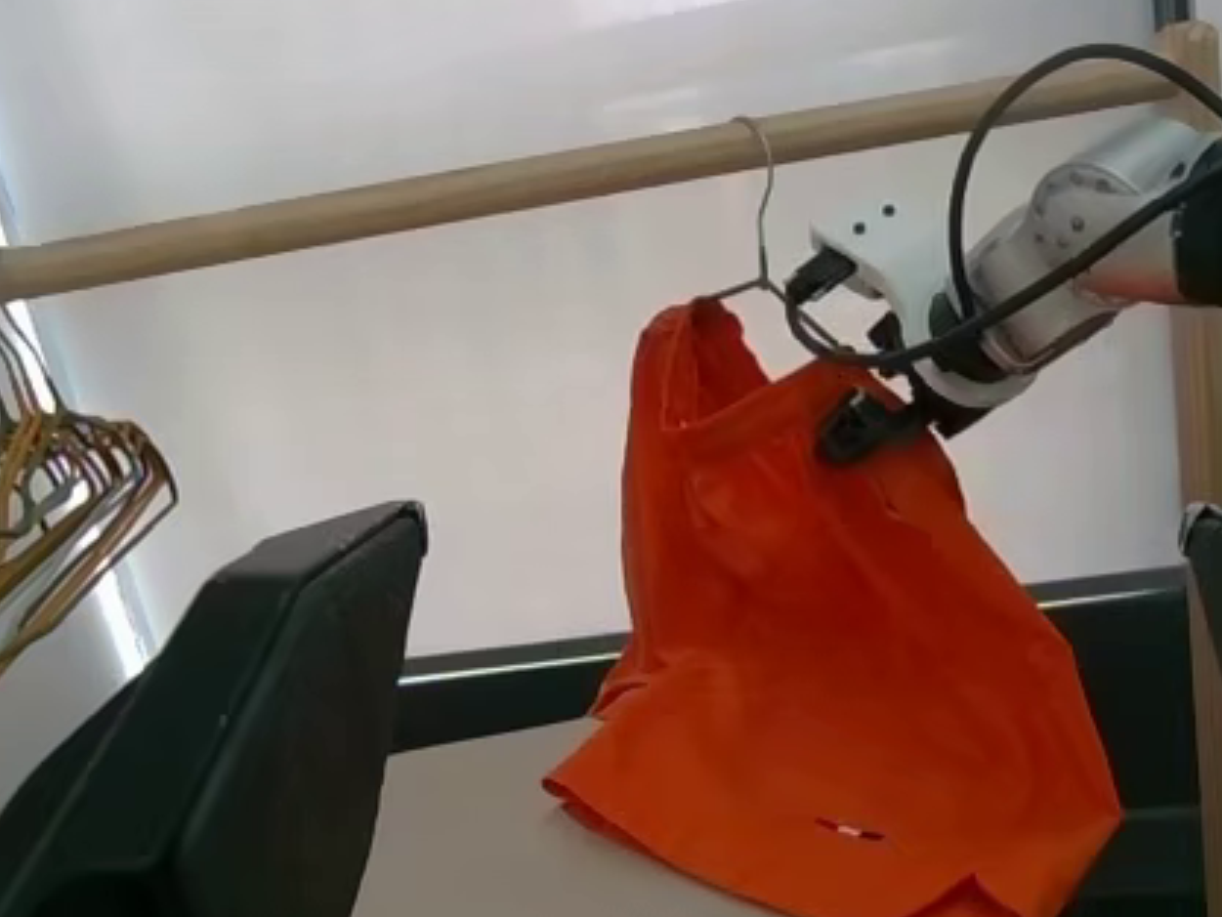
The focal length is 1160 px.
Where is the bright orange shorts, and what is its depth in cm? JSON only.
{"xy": [816, 660], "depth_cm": 62.2}
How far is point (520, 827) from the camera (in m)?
0.576
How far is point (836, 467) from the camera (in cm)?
58.3
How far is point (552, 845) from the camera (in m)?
0.556
